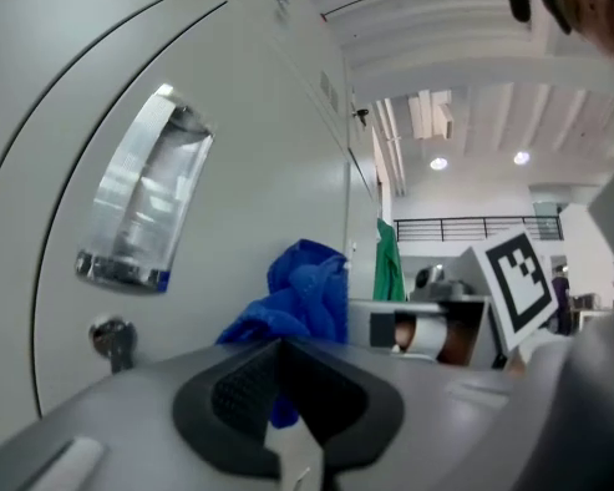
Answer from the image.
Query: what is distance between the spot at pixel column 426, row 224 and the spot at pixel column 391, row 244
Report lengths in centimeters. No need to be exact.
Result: 561 centimeters
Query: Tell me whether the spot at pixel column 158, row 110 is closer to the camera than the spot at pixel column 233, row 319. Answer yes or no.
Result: yes
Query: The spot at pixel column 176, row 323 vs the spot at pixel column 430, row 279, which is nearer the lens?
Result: the spot at pixel column 176, row 323
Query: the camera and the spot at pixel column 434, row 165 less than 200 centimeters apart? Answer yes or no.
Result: no
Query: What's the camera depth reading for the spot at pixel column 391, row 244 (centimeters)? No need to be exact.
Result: 126 centimeters
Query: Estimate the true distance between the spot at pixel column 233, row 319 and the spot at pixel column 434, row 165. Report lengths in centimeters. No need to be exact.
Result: 671 centimeters
